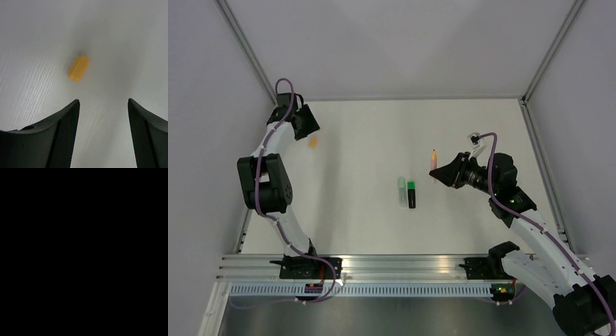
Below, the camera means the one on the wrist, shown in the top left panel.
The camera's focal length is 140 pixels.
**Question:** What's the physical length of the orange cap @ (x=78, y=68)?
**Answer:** roughly 5 cm

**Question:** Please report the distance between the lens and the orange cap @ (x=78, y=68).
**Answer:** roughly 23 cm

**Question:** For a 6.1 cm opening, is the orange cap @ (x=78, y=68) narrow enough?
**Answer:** yes

